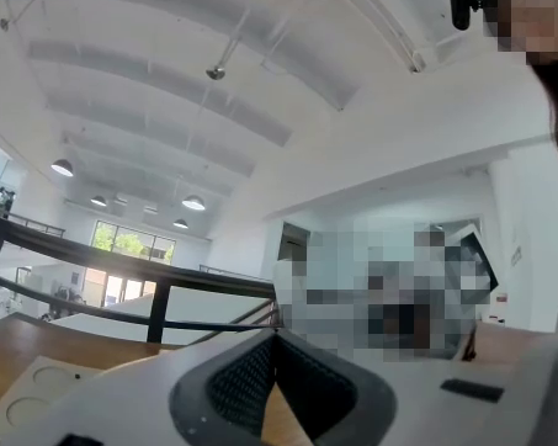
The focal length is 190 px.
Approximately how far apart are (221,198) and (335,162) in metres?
3.893

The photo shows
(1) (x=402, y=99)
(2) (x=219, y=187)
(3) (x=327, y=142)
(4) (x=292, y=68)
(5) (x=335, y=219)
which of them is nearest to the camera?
(1) (x=402, y=99)

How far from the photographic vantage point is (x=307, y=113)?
9.610 ft

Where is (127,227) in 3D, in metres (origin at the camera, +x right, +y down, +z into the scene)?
(-4.825, 0.048, 4.916)

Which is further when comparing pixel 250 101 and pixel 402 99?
pixel 250 101

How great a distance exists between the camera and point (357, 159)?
2.108 metres

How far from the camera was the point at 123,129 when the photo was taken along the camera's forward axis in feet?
9.845

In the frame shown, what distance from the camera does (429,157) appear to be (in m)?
1.404

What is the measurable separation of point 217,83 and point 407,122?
2682mm

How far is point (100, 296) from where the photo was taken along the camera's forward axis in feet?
12.860

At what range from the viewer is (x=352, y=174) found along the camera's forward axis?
7.004ft

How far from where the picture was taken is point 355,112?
226.0 centimetres

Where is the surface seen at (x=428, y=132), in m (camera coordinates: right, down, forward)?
(1.405, -0.880, 1.434)

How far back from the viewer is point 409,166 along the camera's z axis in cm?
156.3

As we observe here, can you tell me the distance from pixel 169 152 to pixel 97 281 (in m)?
4.421

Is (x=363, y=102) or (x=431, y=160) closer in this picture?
(x=431, y=160)

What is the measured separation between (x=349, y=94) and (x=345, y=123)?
20.56 inches

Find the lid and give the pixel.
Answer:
[33,399]
